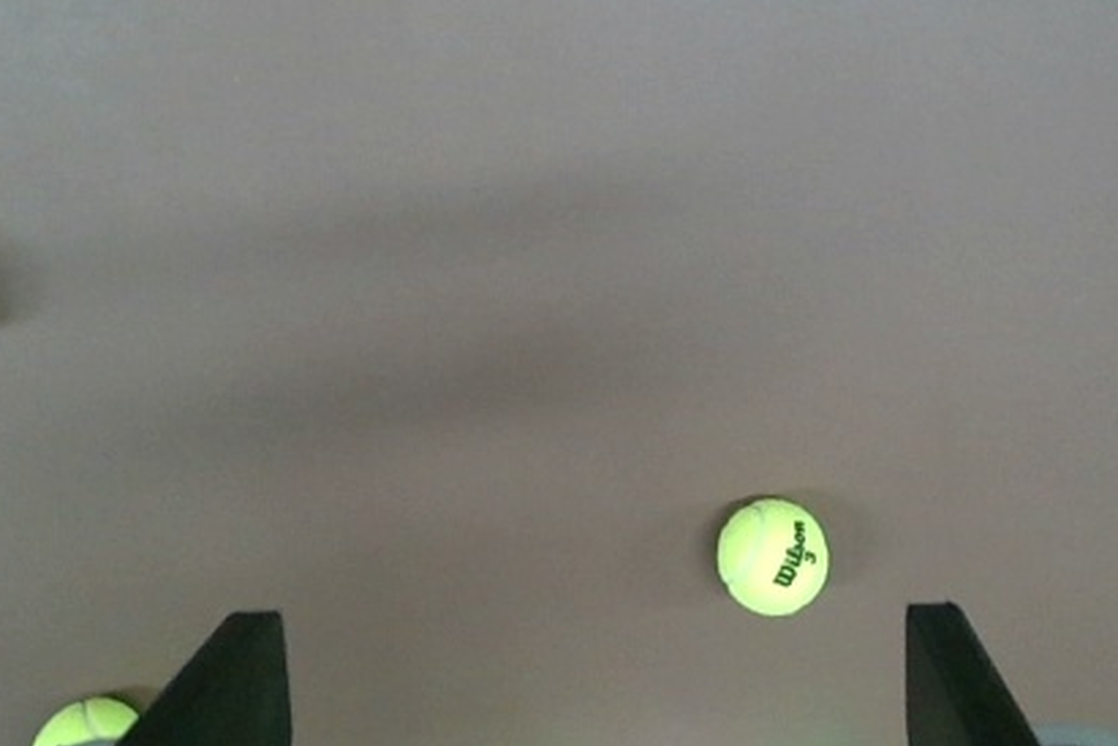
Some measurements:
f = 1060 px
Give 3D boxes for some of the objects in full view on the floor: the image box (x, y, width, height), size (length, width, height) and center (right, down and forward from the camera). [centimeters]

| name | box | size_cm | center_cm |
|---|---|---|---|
| yellow tennis ball | [718, 498, 112, 117] | [6.6, 5.5, 6.4] | [13.1, 10.6, 66.0] |

